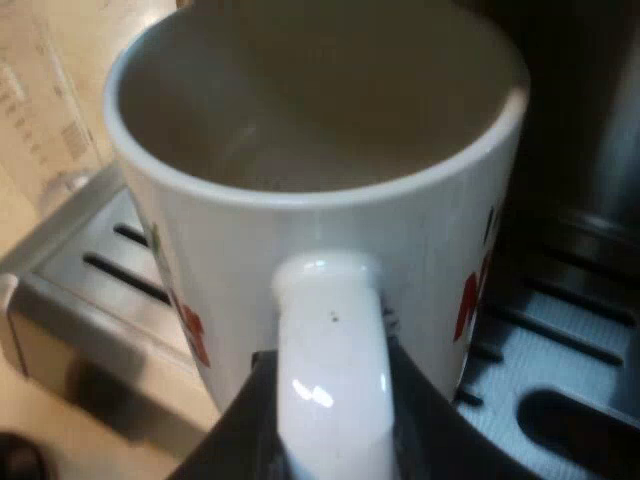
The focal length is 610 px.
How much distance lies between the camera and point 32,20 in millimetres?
245

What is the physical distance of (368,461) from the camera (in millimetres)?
83

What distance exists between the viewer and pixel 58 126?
281 mm

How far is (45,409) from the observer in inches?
9.73

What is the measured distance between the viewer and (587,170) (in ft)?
0.668

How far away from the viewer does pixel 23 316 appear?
0.209 m

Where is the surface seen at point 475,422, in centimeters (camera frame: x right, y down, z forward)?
(4.2, 4.9, 17.7)

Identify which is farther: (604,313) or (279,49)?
(604,313)

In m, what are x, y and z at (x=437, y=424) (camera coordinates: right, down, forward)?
(0.014, 0.023, 0.082)

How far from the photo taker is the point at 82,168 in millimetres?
298

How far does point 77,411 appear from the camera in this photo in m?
0.242

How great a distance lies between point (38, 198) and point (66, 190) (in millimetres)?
15

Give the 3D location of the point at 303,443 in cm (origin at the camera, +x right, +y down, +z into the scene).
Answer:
(-0.3, 2.6, 8.4)

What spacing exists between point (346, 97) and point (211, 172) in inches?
1.66

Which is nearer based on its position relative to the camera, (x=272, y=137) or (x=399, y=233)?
(x=399, y=233)

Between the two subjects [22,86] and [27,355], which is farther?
[22,86]

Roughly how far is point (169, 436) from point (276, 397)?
130 mm

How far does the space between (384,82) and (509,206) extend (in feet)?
0.298

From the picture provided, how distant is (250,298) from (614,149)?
0.446ft

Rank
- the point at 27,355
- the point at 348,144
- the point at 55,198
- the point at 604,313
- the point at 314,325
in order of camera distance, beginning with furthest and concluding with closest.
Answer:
the point at 55,198
the point at 27,355
the point at 604,313
the point at 348,144
the point at 314,325

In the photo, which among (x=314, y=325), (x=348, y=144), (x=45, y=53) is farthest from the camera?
(x=45, y=53)

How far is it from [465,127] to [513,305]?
7.9cm

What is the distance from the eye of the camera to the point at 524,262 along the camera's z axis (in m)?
0.213
